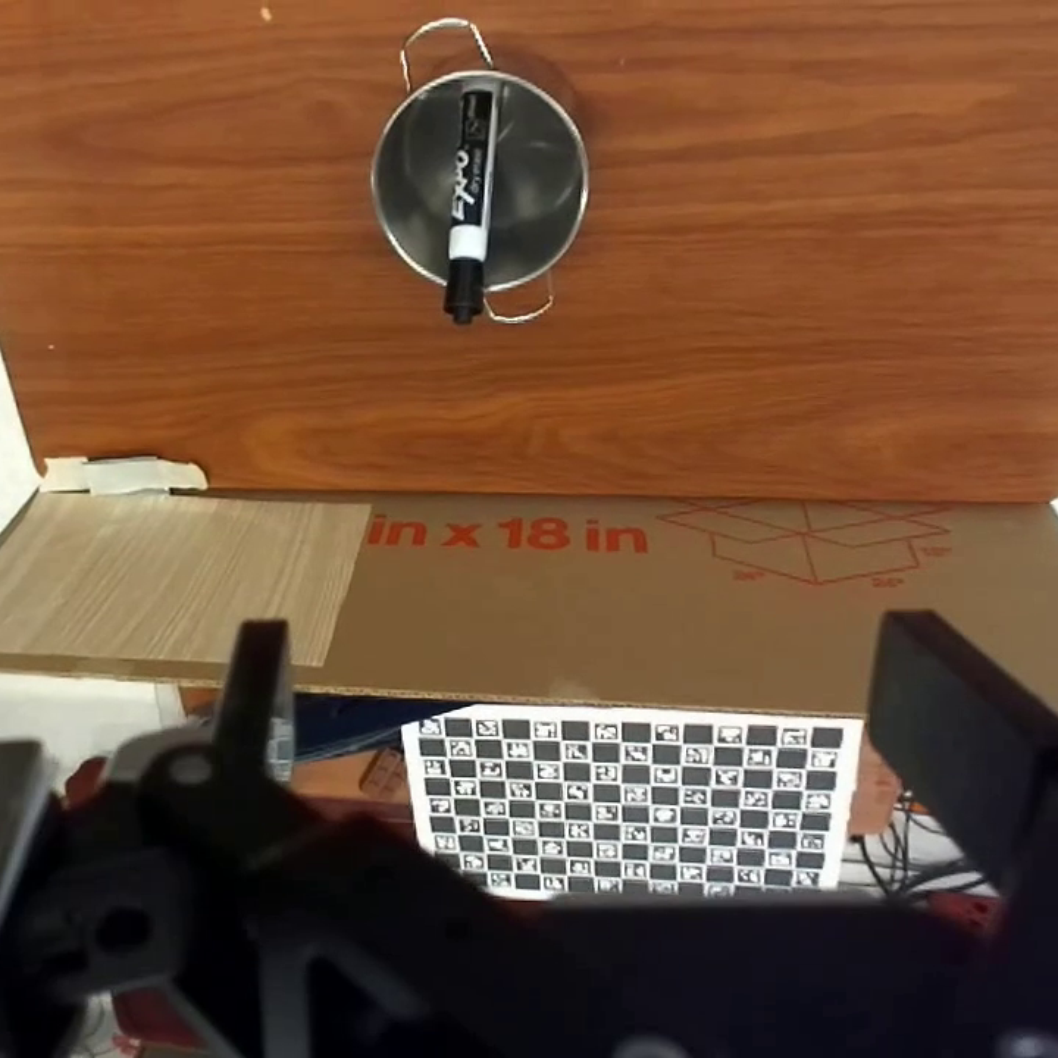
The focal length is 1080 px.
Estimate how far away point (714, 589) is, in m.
0.554
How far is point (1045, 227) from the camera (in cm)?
50.3
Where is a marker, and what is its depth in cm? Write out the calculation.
Position in the image: (475, 166)
Opposite edges: (462, 324), (481, 82)
Apparent span = sqrt((481 - 462)**2 + (324 - 82)**2) = 243 px
Actual span ~ 10.8 cm
Depth = focal length * actual span / apparent span = 1080 * 10.8 / 243 = 48.0 cm
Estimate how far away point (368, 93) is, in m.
0.521
